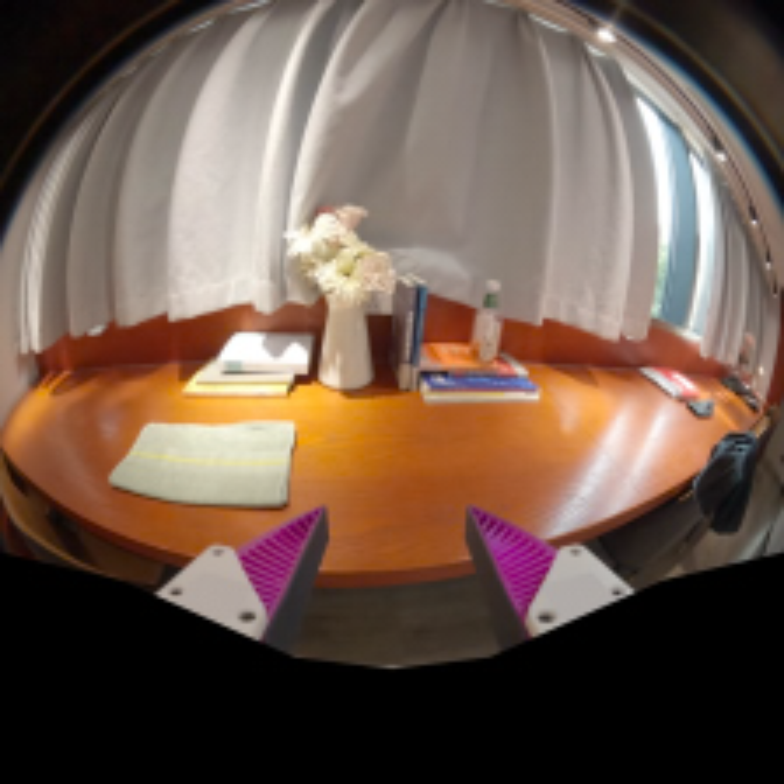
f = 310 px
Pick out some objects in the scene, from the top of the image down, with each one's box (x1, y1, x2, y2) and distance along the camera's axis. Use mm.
- white flower: [284, 206, 396, 304]; 539 mm
- book: [388, 276, 416, 388]; 642 mm
- clear bottle: [472, 280, 504, 360]; 692 mm
- white vase: [318, 298, 374, 388]; 665 mm
- book: [217, 332, 312, 374]; 675 mm
- book: [420, 343, 528, 378]; 763 mm
- book: [192, 360, 294, 385]; 665 mm
- book: [420, 371, 539, 392]; 690 mm
- book: [182, 378, 290, 396]; 620 mm
- green cloth: [108, 420, 294, 508]; 439 mm

